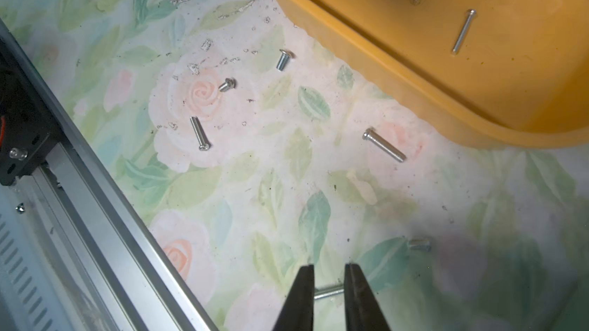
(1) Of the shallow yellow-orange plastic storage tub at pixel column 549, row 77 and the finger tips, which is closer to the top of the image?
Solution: The shallow yellow-orange plastic storage tub at pixel column 549, row 77 is closer to the top edge than the finger tips.
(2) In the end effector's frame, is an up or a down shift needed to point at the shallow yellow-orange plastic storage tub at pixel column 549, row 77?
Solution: The gripper should go up.
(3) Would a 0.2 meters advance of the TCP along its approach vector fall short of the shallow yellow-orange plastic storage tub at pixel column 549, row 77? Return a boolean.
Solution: false
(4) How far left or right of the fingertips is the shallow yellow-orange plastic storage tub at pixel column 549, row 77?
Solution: Something like 15.6 centimeters right.
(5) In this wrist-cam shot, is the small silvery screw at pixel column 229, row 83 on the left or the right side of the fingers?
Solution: From what I can see, left.
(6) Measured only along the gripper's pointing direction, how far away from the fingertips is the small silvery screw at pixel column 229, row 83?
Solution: About 14.6 centimeters along the axis.
